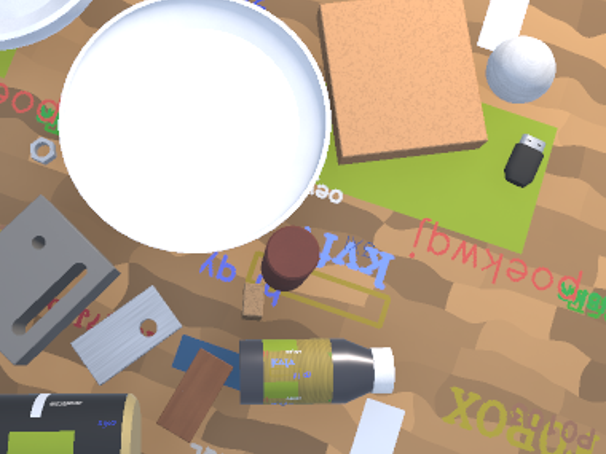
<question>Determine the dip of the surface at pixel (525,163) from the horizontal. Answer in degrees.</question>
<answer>0 deg</answer>
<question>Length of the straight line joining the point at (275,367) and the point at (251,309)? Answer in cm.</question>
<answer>4 cm</answer>
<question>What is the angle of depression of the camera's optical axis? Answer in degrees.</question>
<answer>79 deg</answer>
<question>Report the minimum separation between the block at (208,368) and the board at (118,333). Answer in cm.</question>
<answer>2 cm</answer>
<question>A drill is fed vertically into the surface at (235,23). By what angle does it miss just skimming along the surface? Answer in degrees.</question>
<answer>61 deg</answer>
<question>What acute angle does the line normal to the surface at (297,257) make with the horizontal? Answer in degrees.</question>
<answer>90 deg</answer>
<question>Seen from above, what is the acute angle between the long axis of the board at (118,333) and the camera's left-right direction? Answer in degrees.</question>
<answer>37 deg</answer>
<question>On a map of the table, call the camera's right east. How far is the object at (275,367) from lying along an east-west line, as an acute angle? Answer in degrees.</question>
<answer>1 deg</answer>
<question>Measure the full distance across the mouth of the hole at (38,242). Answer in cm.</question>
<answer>1 cm</answer>
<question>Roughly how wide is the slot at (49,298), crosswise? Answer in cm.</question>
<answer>1 cm</answer>
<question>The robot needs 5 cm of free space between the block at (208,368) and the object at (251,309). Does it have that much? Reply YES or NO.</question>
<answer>NO</answer>
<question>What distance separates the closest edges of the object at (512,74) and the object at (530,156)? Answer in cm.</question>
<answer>2 cm</answer>
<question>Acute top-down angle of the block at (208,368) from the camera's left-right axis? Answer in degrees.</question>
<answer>60 deg</answer>
